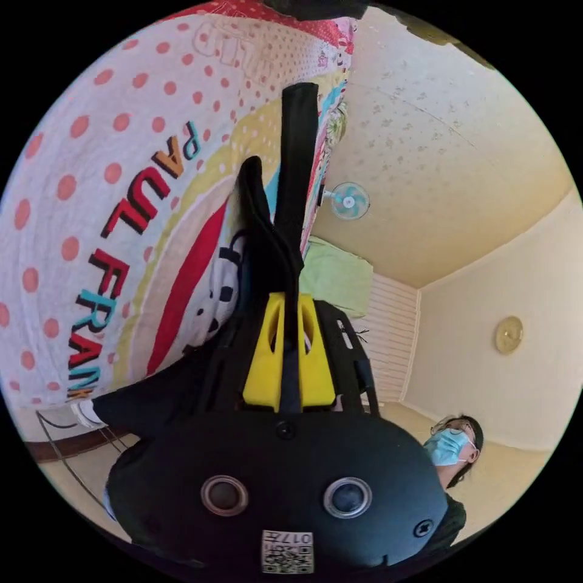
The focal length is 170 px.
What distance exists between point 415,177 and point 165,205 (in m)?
1.779

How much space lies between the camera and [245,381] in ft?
0.222

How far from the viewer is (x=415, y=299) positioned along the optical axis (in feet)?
8.825

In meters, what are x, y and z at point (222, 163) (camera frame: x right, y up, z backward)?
(-0.049, 0.092, -0.090)

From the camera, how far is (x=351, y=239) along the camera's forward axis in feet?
7.024

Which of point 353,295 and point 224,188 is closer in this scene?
point 224,188

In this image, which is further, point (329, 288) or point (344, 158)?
point (329, 288)

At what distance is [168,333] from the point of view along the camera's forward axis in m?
0.101

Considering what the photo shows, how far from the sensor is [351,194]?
1250 mm

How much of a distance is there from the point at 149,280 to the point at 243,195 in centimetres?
12.3

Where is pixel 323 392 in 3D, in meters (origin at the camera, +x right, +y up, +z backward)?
(0.012, -0.039, -0.064)

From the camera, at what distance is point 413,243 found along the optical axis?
1.779 m

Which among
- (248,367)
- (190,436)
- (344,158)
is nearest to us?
(190,436)

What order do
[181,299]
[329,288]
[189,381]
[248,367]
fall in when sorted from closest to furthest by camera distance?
[248,367]
[181,299]
[189,381]
[329,288]

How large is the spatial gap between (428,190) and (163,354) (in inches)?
75.83

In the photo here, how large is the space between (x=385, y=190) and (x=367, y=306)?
1.568m

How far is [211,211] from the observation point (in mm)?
101

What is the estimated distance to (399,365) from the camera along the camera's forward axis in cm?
247.8

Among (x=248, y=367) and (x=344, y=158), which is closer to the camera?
(x=248, y=367)

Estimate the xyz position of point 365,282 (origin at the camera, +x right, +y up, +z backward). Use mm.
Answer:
(1048, 225, -2402)

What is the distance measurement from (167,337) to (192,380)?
2.68 inches

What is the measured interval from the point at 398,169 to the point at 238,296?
1673 mm

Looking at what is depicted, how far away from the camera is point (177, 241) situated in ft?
0.267
